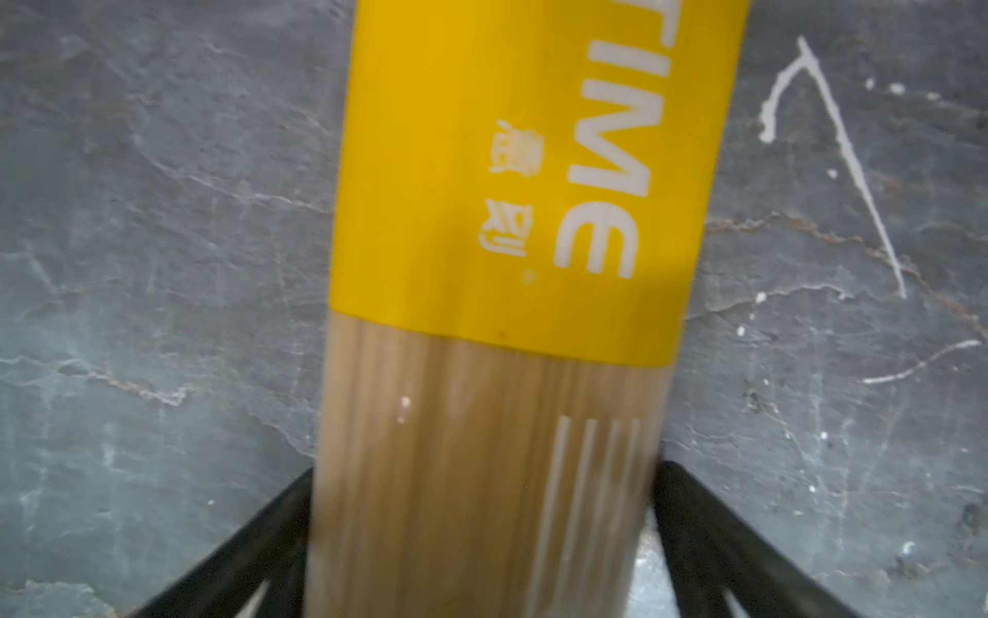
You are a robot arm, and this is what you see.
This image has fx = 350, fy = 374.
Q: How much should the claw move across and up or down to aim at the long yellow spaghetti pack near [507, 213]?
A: Right by 0.002 m / up by 0.072 m
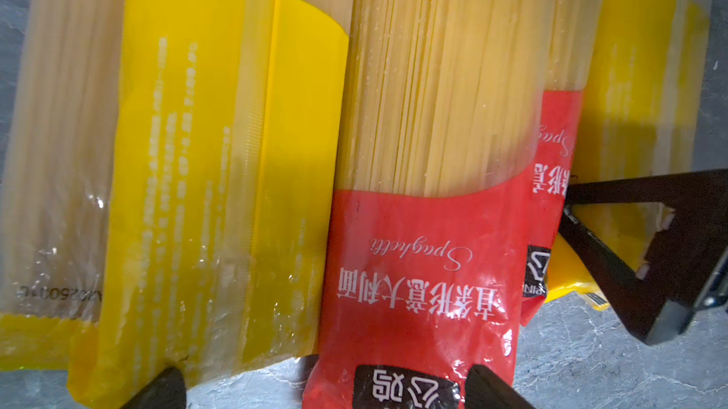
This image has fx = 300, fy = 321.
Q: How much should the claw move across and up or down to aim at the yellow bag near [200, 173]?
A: Left by 0.037 m / up by 0.061 m
